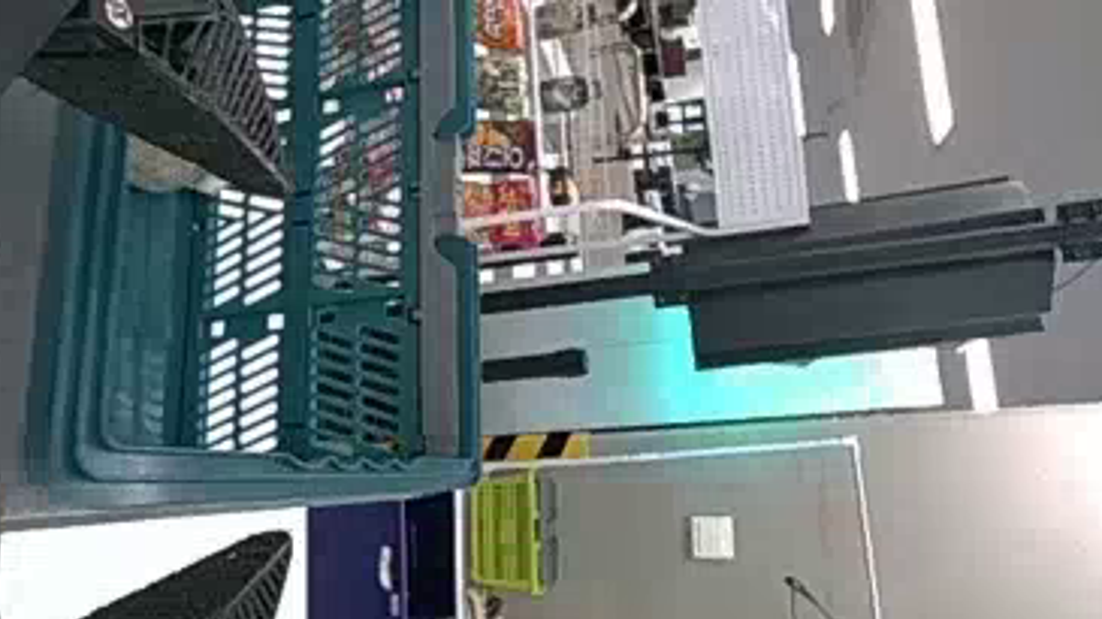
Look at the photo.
> how wide would u say the basket at pixel (514, 496) is
[meters]
0.24 m
